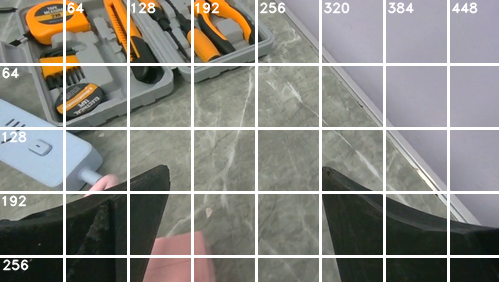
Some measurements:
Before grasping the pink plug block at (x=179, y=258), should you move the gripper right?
no
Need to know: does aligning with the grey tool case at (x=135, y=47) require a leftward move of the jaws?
yes
